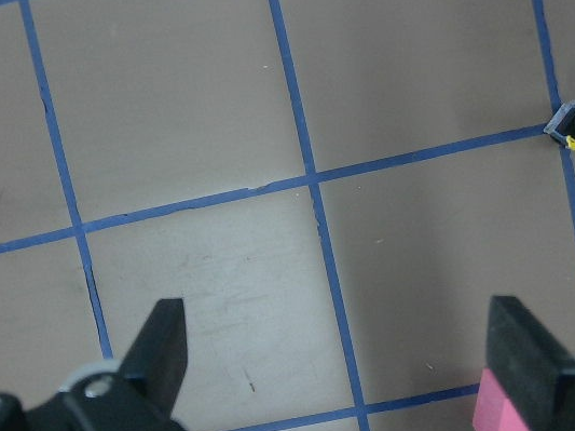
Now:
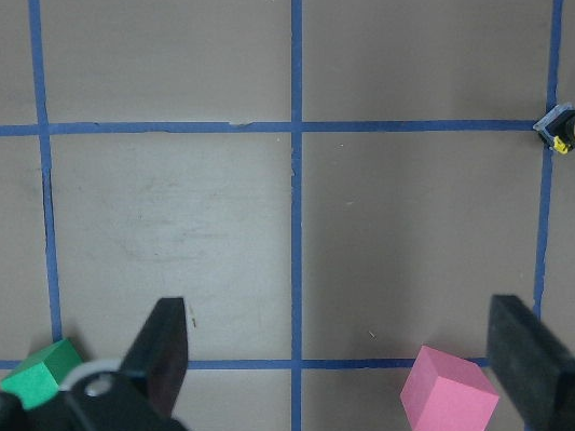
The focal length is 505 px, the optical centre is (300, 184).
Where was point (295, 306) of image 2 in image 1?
[347, 353]
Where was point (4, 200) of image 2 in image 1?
[55, 303]
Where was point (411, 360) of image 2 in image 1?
[475, 385]
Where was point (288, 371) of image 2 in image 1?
[354, 419]
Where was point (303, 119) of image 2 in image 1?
[317, 170]
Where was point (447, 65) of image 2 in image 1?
[444, 90]
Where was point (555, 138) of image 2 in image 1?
[567, 138]
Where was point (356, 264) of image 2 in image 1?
[398, 299]
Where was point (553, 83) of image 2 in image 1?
[554, 84]
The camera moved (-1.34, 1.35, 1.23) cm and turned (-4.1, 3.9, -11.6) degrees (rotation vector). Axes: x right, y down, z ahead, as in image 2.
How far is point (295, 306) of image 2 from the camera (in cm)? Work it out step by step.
In image 1: (347, 353)
Lens distortion: small
Corrected for the turn = (347, 353) rotated by (4.1, -3.9, 11.6) degrees = (282, 316)
Parallax in x = 282 - 295 = -13 px
Pixels from centre = 282 - 300 = -18 px
Depth = (focal length * move right - pixels from centre * move ahead) / parallax = (505 * (-1.34) - (-18) * 1.23) / (-13) = (-676.7 - (-22.14)) / (-13) = -654.56 / (-13) = 50.4 cm
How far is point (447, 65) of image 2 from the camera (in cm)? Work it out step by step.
In image 1: (444, 90)
Lens distortion: small
Corrected for the turn = (444, 90) rotated by (4.1, -3.9, 11.6) degrees = (429, 82)
Parallax in x = 429 - 447 = -18 px
Pixels from centre = 429 - 300 = 129 px
Depth = (focal length * move right - pixels from centre * move ahead) / parallax = (505 * (-1.34) - 129 * 1.23) / (-18) = (-676.7 - 158.67) / (-18) = -835.37 / (-18) = 46.4 cm
